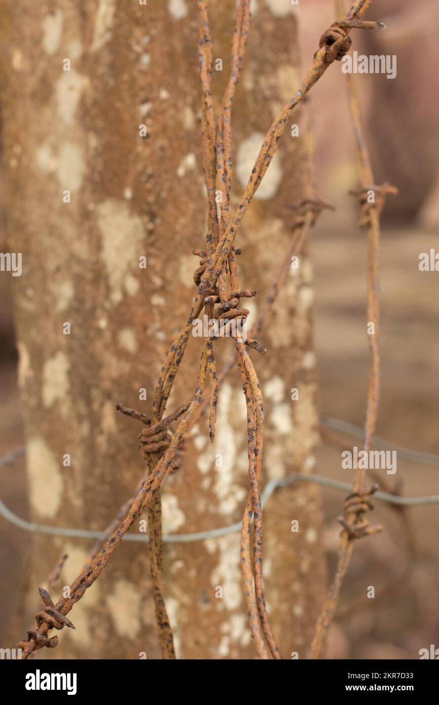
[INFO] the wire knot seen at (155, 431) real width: 0.022 meters
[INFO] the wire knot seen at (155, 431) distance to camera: 0.389 meters
